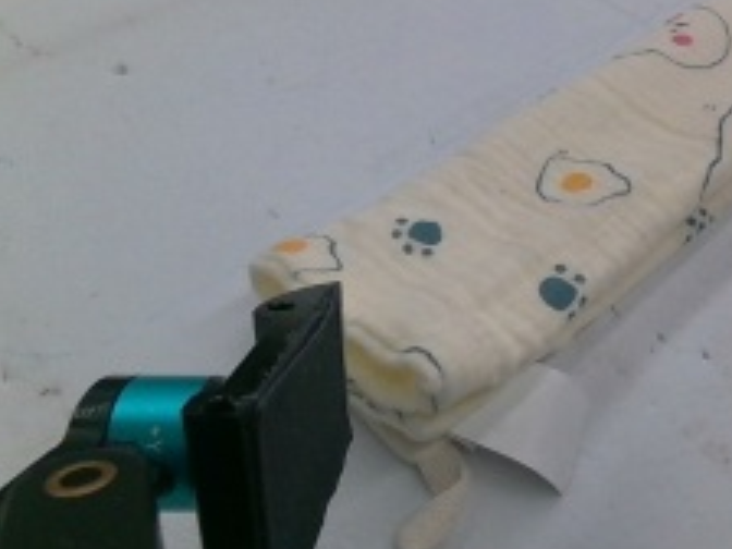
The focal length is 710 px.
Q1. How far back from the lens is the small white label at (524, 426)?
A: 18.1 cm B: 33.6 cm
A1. A

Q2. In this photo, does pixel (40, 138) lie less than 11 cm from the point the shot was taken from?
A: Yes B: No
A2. B

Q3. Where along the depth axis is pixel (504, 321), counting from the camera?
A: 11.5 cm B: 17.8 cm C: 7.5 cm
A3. B

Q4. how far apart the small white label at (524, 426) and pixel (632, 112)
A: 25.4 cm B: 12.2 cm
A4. B

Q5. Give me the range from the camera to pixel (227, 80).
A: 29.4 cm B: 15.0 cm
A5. A

